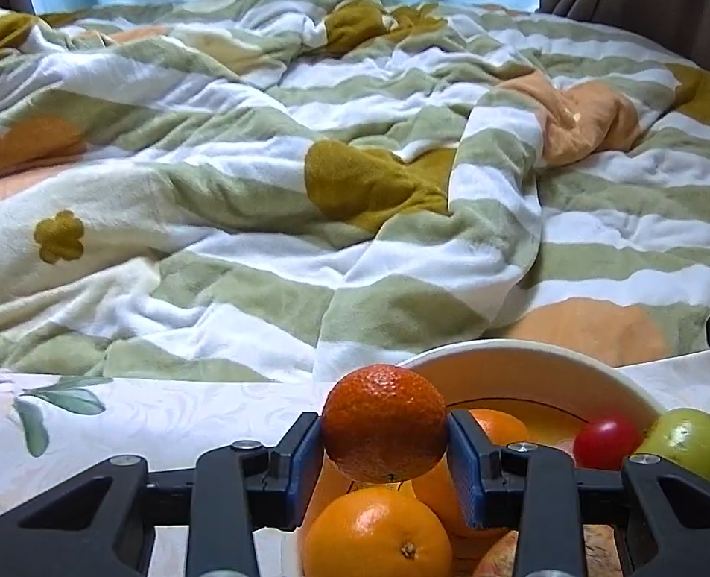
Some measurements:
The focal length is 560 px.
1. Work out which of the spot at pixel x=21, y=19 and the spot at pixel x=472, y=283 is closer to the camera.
the spot at pixel x=472, y=283
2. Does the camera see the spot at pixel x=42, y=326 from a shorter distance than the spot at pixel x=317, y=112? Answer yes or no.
yes
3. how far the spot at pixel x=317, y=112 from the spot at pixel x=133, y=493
73.6 centimeters
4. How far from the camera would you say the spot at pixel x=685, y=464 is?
18.0 centimeters
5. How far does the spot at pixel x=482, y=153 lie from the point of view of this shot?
61.5 centimeters
